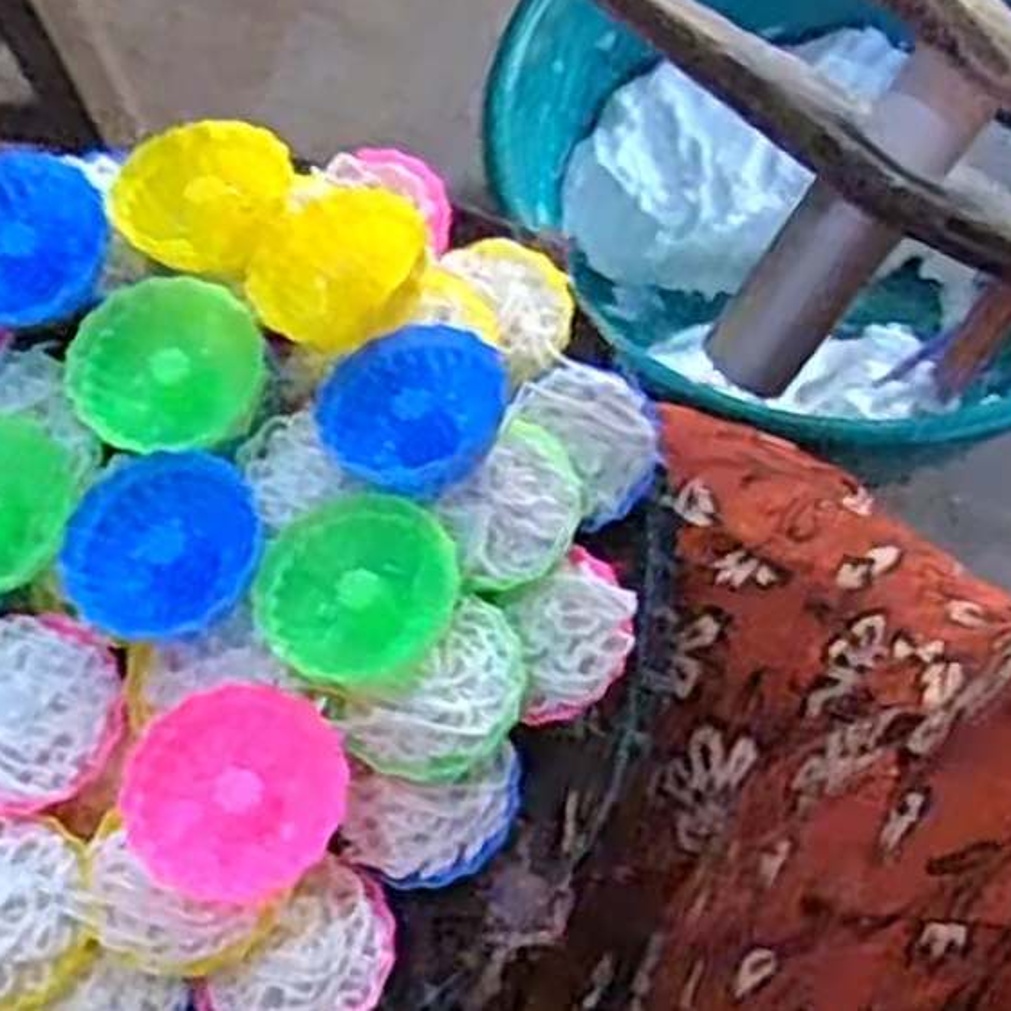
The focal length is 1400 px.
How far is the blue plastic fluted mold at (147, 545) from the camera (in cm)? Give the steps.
Opposite edges: (61, 545), (262, 545)
Actual size ≈ 6.3 cm
Size in the image = 262 − 61 = 201 px
Distance from the camera = focal length × actual size ÷ size in the image = 1400 × 6.3 ÷ 201 = 43.9 cm
